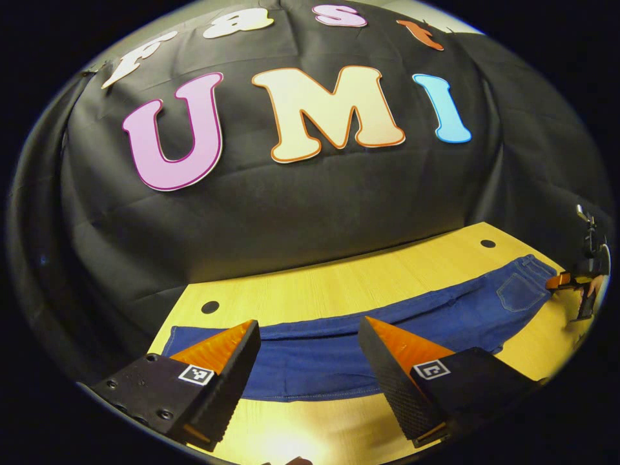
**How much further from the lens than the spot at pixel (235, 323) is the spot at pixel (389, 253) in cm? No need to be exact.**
~16 cm

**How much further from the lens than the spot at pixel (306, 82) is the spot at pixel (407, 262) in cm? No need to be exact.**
~15 cm

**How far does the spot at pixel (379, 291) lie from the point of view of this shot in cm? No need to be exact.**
~43 cm

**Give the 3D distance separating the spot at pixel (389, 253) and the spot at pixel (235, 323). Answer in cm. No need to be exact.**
~46 cm

